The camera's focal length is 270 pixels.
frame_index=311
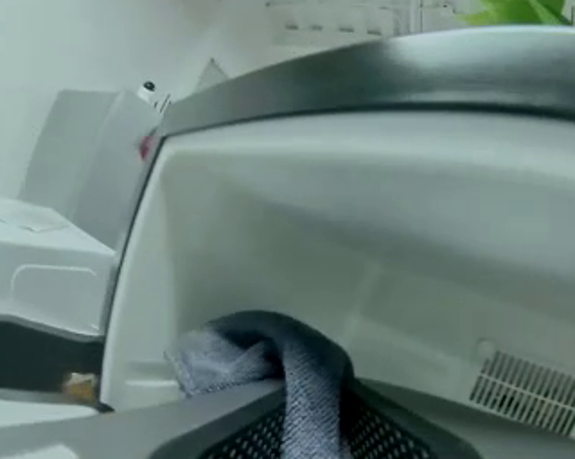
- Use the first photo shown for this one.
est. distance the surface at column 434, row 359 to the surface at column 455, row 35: 234 mm
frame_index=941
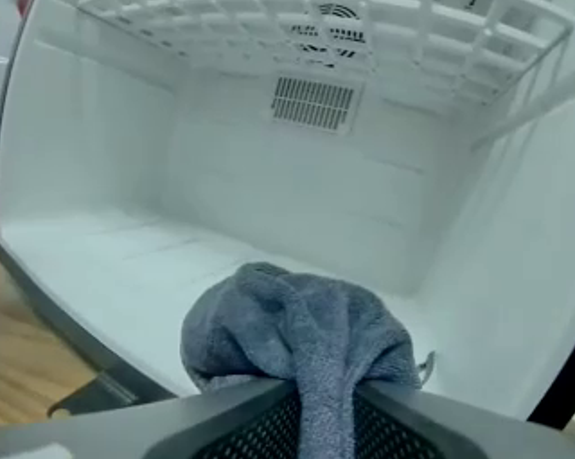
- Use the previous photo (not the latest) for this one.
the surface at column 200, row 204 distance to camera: 131 mm
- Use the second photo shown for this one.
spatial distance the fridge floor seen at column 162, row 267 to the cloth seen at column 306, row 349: 170 mm
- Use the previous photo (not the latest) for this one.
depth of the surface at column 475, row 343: 176 mm
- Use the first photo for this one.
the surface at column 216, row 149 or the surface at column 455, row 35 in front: the surface at column 455, row 35
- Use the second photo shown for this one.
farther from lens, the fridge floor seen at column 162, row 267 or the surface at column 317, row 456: the fridge floor seen at column 162, row 267
